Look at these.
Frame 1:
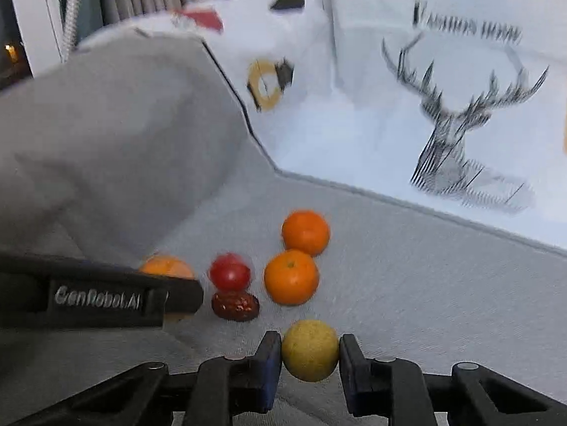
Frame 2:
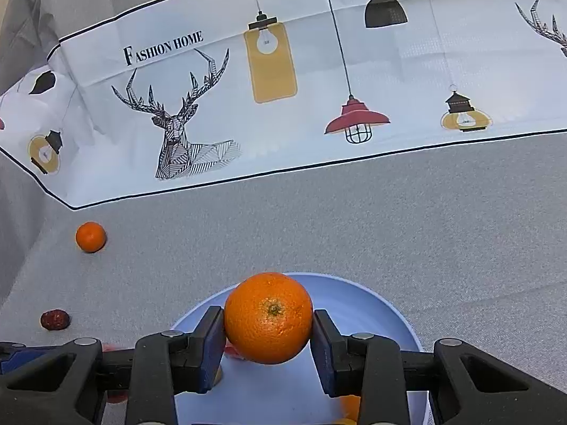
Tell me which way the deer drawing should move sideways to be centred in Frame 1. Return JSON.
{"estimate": "left"}

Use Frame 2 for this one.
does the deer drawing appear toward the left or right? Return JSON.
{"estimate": "left"}

